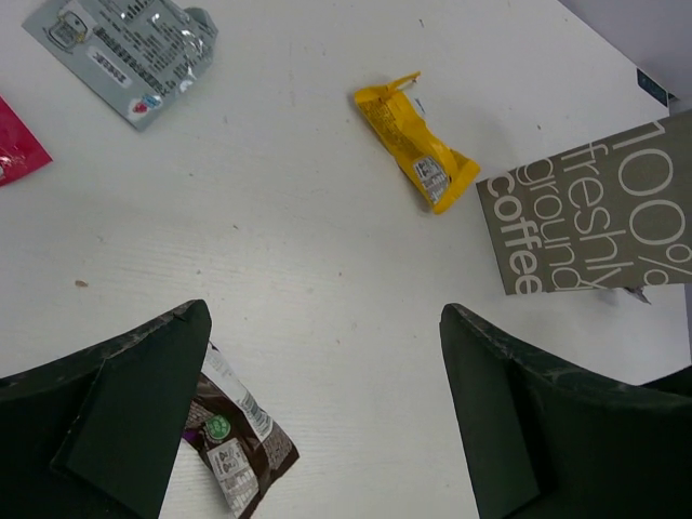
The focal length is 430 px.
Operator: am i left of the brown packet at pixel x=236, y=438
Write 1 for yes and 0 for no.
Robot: 0
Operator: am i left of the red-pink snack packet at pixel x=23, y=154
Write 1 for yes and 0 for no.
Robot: 0
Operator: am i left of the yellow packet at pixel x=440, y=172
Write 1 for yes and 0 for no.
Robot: 1
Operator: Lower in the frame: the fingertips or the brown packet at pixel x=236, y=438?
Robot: The brown packet at pixel x=236, y=438.
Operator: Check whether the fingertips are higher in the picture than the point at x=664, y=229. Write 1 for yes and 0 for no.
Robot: 0.
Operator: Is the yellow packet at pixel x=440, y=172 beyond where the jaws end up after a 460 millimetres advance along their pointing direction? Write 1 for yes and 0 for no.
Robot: 0
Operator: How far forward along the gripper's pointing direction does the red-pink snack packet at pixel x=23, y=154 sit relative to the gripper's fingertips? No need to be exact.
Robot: 12 centimetres.
